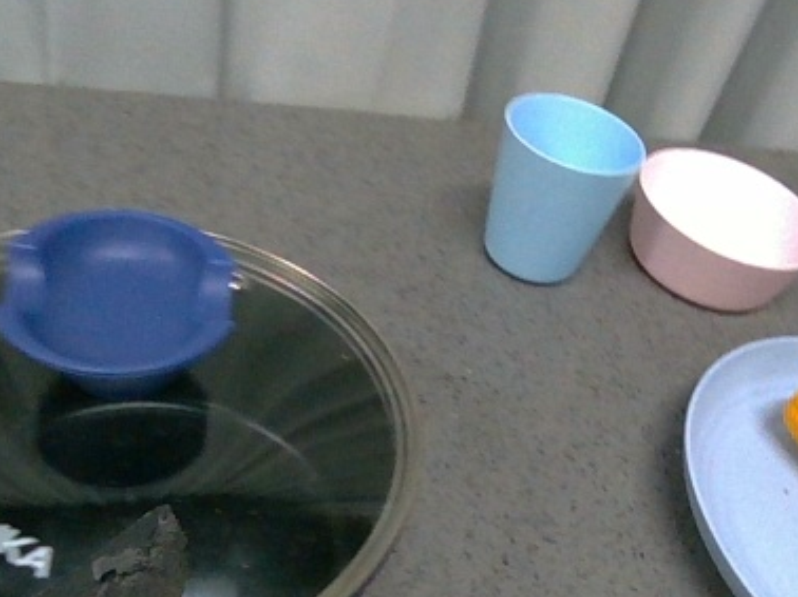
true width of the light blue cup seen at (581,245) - 0.066 metres.
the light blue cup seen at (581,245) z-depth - 0.463 metres.
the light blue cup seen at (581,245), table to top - 0.083 metres.
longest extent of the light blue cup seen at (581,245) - 0.105 metres.
